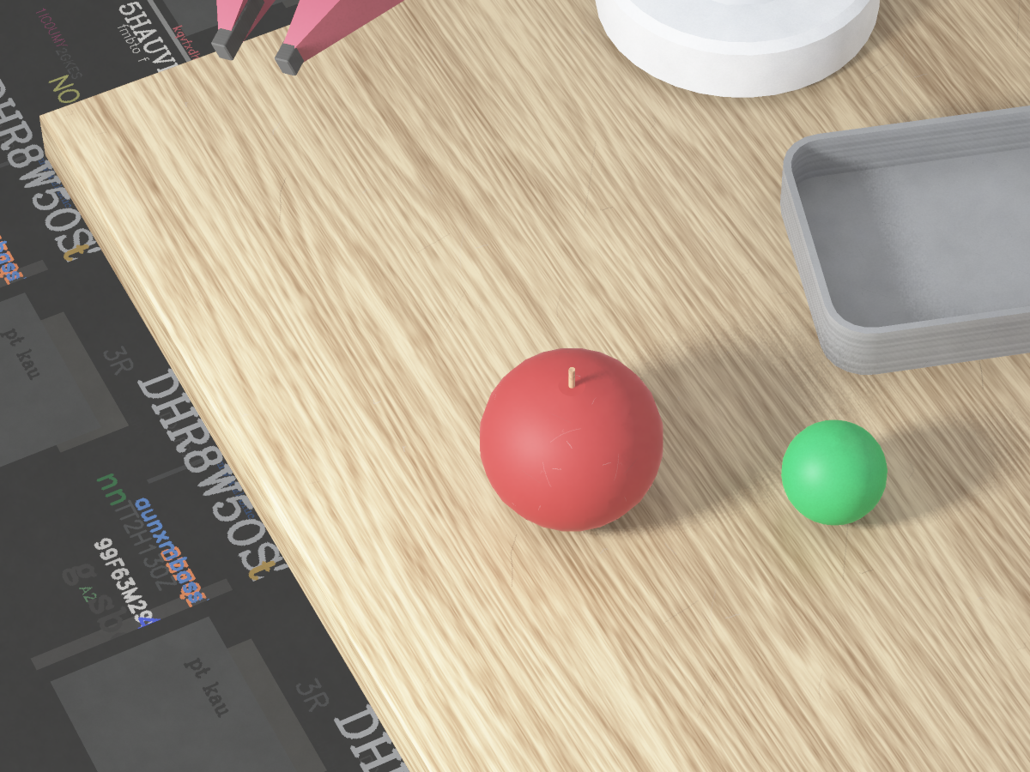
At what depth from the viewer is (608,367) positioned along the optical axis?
145.7 cm

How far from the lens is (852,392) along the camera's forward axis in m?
1.531

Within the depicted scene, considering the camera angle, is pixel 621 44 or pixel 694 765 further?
pixel 621 44

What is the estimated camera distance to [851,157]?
1.599 meters

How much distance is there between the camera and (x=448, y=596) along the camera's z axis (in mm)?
1466

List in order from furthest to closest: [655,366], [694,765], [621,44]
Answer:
[621,44] → [655,366] → [694,765]

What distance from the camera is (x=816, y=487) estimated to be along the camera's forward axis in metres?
1.458

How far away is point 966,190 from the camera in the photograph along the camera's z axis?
1.599m

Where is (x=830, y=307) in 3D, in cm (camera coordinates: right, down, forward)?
(13.2, -3.3, 152.5)

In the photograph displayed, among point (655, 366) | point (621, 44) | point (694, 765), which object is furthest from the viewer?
point (621, 44)

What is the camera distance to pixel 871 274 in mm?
1569

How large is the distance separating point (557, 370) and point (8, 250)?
139.6 cm

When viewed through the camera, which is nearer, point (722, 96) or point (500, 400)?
point (500, 400)

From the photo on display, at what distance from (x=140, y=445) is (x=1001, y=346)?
4.020 ft

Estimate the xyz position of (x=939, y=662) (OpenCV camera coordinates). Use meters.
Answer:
(0.168, 0.110, 1.444)

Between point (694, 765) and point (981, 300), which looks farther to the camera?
point (981, 300)

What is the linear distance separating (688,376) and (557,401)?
0.111 meters

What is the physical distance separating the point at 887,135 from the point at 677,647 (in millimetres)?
275

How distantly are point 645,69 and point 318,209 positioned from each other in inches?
6.51

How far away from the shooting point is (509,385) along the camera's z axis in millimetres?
1457

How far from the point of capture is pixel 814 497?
57.49 inches

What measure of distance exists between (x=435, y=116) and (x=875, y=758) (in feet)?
1.266

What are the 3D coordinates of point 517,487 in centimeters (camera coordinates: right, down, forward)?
(0.1, 4.0, 144.9)
